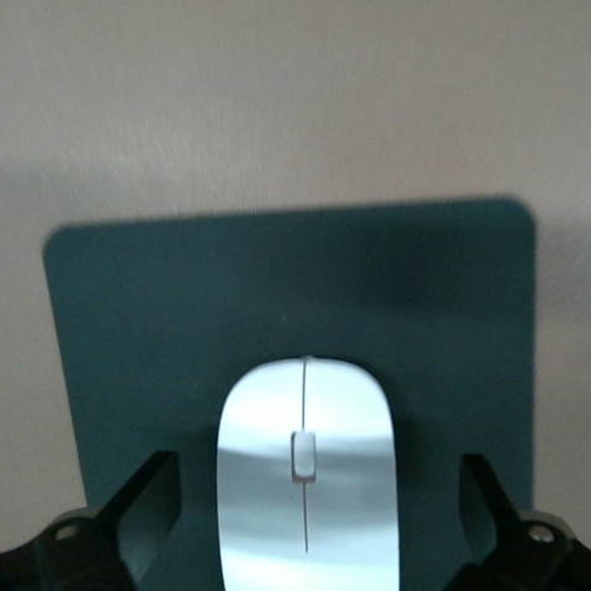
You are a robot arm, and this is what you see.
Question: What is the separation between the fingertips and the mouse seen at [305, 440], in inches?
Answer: 1.1 in.

